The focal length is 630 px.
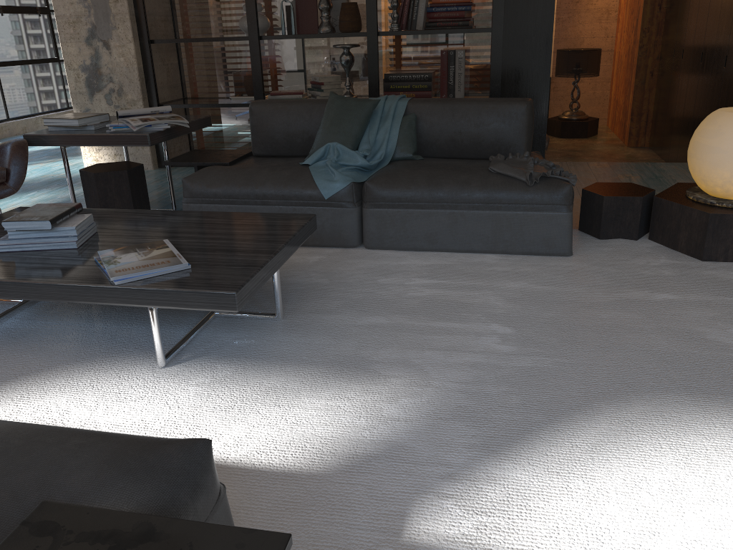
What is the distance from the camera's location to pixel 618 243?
3.21m

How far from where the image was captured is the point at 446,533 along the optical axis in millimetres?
1423

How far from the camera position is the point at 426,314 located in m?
2.50

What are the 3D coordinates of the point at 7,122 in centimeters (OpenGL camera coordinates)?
(-433, 184, -766)

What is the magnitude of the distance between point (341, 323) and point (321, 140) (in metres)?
1.41

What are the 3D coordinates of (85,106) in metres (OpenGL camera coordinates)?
(-2.38, 1.43, -5.38)

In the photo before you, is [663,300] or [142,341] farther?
[663,300]

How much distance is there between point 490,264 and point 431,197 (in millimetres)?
440

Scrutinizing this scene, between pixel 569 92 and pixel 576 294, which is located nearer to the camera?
pixel 576 294

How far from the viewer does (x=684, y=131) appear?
6.49m

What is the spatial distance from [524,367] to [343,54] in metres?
3.59

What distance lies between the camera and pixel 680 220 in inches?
120

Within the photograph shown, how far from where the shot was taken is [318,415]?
6.16ft

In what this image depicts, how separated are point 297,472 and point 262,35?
4537 millimetres

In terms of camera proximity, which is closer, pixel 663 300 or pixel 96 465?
pixel 96 465

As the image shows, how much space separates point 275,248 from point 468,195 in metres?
1.14

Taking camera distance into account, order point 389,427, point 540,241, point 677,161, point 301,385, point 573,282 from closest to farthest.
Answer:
1. point 389,427
2. point 301,385
3. point 573,282
4. point 540,241
5. point 677,161

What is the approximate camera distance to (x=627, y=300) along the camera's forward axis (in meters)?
2.56

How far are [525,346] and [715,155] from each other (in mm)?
1475

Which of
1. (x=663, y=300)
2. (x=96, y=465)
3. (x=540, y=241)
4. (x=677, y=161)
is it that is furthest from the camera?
(x=677, y=161)

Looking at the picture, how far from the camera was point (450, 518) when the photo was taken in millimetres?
1463

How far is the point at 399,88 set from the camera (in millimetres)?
5143

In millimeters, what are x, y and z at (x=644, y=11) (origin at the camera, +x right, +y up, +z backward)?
(3317, 3146, -7571)
